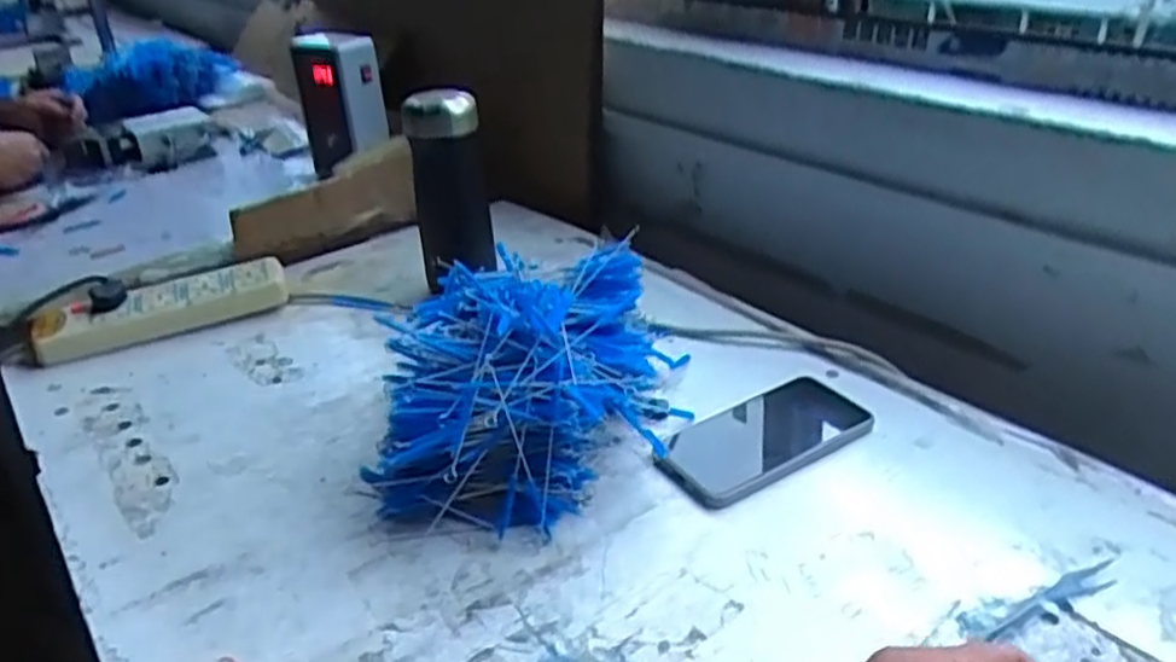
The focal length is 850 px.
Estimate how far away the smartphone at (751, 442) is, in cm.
64.2
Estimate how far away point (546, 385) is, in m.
0.57
